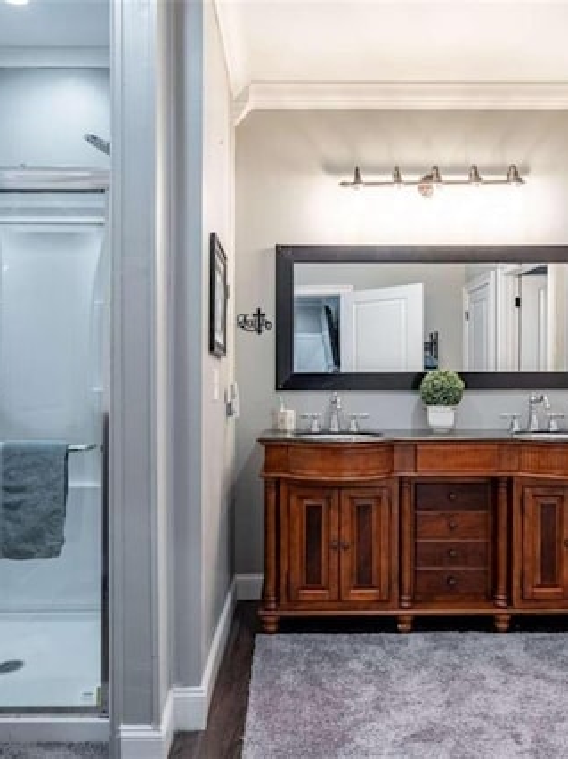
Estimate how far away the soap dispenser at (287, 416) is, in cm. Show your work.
Edges: (282, 396), (282, 431)
Actual span ≈ 17.8 cm
Span in pixels = 431 - 396 = 35 px
Focal length ≈ 660 px
Depth = focal length · actual span / span in pixels = 660 · 17.8 / 35 = 335.7 cm
